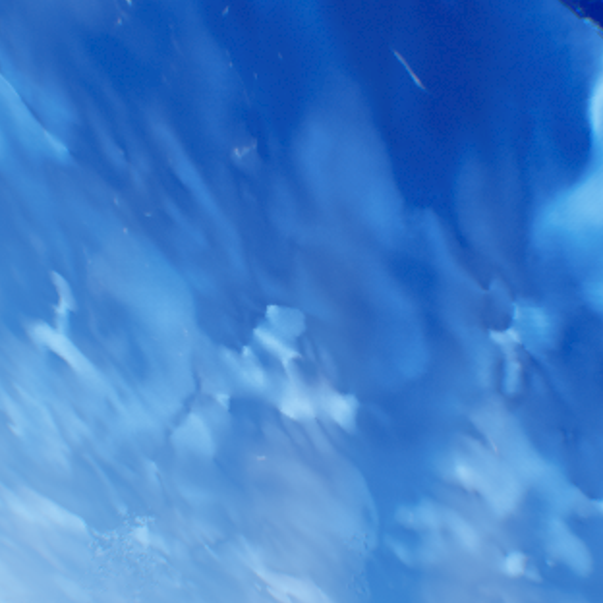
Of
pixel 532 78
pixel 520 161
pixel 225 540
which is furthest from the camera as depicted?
pixel 225 540

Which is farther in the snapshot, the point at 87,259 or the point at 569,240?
the point at 87,259

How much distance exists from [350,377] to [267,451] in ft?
12.2

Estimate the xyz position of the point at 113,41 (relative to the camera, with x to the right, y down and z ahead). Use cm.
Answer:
(-302, -411, 990)

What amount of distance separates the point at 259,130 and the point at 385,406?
584cm

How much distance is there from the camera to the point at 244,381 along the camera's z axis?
13.5 meters

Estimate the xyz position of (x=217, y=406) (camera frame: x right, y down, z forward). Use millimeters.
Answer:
(-2005, 2510, 14406)

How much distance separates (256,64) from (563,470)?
883 cm

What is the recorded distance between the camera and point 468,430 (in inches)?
463

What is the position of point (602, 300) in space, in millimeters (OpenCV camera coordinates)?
(4386, 10, 9257)

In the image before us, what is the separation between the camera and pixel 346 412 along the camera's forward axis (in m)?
12.8

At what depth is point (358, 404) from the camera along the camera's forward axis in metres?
12.5

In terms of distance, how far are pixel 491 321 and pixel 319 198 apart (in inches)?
136

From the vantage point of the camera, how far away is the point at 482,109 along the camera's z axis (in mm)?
8370

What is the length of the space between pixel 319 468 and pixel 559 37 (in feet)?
32.9

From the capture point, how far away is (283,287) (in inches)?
452

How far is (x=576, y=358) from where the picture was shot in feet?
32.7

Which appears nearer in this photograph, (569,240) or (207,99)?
(569,240)

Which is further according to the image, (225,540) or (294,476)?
(225,540)

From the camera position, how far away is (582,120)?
7994 mm

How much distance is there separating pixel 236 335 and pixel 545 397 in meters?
5.96

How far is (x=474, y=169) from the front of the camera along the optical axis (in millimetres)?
8861

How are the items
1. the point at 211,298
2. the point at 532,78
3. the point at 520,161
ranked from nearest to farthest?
the point at 532,78, the point at 520,161, the point at 211,298
